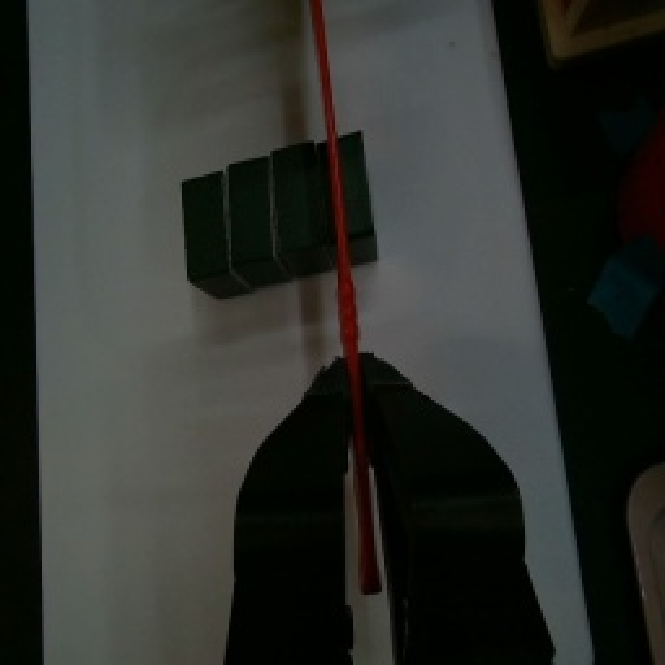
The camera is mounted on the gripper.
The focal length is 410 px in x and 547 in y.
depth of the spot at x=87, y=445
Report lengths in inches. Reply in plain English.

The camera is separated from the spot at x=87, y=445 by 8.7 inches.

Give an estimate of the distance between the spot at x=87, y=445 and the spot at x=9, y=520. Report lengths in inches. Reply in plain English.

Measured in 3D, the distance from the spot at x=87, y=445 to the spot at x=9, y=520 is 2.2 inches.

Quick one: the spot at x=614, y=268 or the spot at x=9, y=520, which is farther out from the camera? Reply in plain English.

Of the spot at x=9, y=520 and the spot at x=614, y=268, the more remote from the camera is the spot at x=9, y=520.

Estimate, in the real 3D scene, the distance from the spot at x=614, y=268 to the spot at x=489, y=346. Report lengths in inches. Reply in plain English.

The 3D distance between the spot at x=614, y=268 and the spot at x=489, y=346 comes to 2.6 inches.

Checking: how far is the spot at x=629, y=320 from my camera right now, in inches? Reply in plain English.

The distance from the camera to the spot at x=629, y=320 is 7.5 inches.

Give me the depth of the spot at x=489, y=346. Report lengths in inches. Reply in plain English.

Measured from the camera, the spot at x=489, y=346 is 7.8 inches away.

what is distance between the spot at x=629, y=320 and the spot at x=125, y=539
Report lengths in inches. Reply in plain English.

Taking depth into account, the spot at x=629, y=320 and the spot at x=125, y=539 are 10.5 inches apart.

